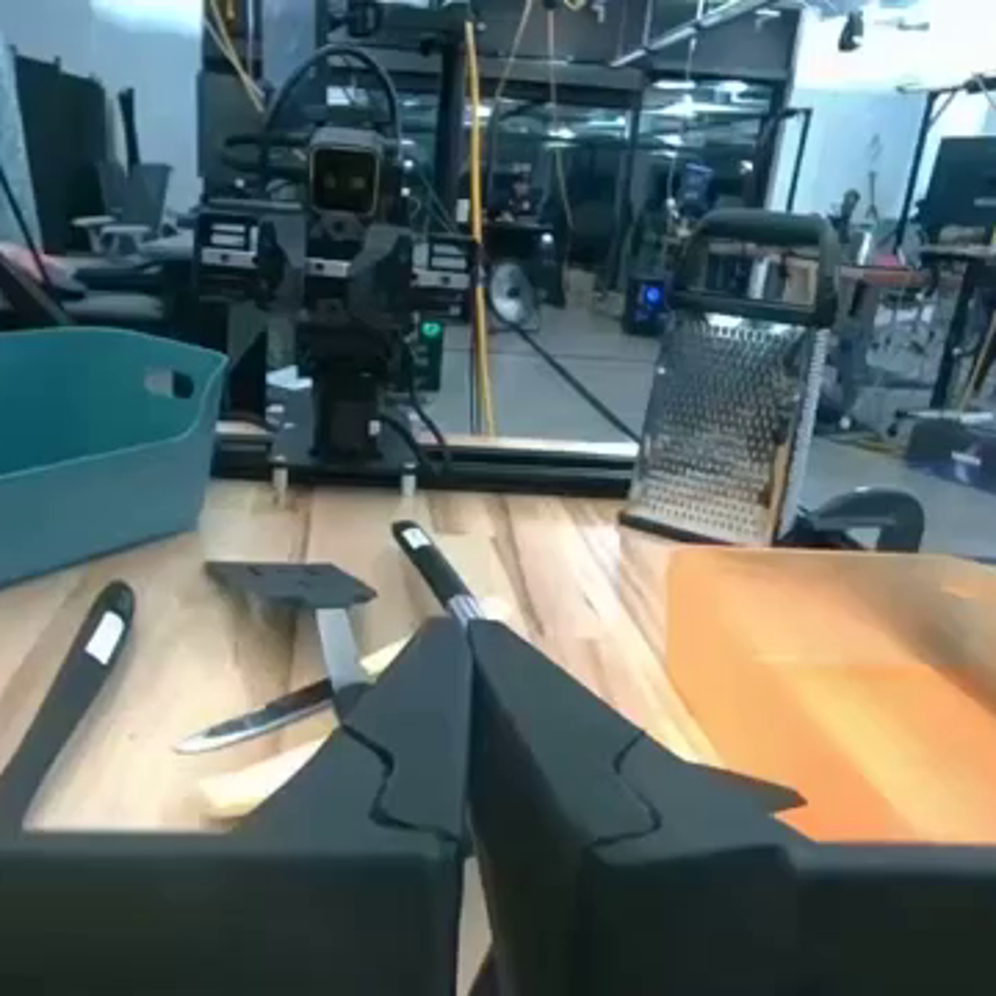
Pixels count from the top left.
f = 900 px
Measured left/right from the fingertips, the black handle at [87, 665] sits 155 mm left.
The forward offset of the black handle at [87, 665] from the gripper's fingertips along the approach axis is 275 mm.
